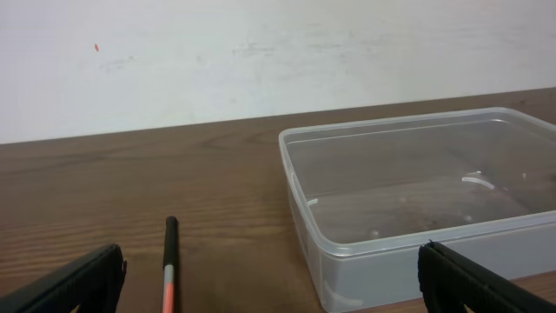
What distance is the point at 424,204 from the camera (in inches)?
14.31

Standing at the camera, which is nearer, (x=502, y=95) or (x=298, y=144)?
(x=298, y=144)

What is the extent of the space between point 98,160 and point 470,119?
0.58m

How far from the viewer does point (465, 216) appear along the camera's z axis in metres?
0.34

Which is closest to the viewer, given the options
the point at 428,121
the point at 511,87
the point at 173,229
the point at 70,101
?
the point at 173,229

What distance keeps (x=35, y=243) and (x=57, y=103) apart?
321 mm

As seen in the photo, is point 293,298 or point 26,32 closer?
point 293,298

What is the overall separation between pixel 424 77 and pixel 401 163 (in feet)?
1.09

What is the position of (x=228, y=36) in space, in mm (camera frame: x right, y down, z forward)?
(-96, -222, 516)

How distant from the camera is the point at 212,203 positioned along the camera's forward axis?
1.242 ft

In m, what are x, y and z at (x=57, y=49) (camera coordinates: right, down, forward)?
(-0.392, -0.190, 0.492)

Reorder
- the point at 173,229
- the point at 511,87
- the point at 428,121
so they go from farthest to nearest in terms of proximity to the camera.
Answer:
the point at 511,87, the point at 428,121, the point at 173,229

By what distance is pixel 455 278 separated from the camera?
0.07 m

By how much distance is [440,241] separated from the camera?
195 millimetres

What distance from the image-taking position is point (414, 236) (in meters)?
0.19

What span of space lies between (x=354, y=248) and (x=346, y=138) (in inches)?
7.31

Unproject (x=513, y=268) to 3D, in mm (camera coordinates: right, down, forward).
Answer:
(210, 100, 250)

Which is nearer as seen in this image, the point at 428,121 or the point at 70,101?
the point at 428,121

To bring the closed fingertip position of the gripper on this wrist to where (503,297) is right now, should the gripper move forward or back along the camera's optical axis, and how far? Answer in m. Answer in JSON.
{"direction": "back", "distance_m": 0.035}

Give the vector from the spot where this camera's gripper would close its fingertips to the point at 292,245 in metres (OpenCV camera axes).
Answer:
(0.014, 0.065, 0.218)

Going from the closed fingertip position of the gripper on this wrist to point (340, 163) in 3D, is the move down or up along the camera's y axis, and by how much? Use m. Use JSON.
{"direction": "up", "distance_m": 0.025}

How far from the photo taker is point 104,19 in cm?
47.9

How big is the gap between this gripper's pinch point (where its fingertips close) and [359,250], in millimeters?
111

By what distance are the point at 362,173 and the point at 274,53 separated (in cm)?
30.0

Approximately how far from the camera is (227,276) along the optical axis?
0.923ft

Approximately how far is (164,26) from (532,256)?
0.58 metres

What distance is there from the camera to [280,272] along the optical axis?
28.4cm
